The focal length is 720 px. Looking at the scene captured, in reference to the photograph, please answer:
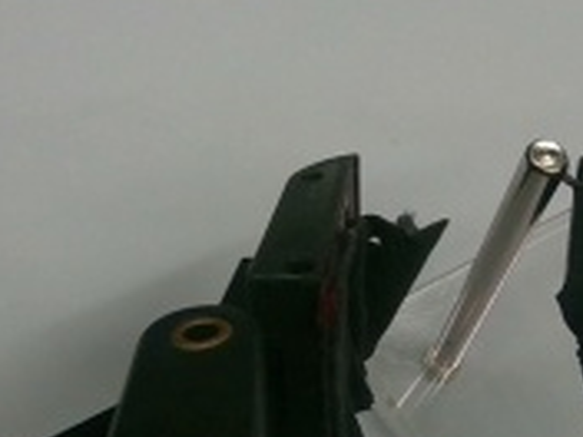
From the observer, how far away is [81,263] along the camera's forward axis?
158 millimetres

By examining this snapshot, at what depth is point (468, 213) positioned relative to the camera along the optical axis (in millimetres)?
169

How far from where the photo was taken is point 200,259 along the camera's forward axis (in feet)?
0.52

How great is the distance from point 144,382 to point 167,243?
0.10 m

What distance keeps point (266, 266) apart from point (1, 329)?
89 mm

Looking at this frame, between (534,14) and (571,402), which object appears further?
(534,14)

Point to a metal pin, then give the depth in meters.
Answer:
(495, 263), 0.108 meters

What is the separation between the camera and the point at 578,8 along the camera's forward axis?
0.21 m

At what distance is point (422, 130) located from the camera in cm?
18.3

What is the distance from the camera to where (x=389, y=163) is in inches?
6.94

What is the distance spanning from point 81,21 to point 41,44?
1.2 centimetres

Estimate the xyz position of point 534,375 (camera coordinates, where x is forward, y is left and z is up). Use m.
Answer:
(0.147, -0.051, -0.033)

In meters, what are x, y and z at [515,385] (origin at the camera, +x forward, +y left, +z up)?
(0.145, -0.047, -0.035)

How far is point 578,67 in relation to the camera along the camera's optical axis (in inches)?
7.85

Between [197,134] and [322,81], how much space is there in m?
0.04

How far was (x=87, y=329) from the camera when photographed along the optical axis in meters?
0.15

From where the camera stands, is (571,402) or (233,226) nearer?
(571,402)

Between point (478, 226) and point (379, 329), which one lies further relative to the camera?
point (478, 226)
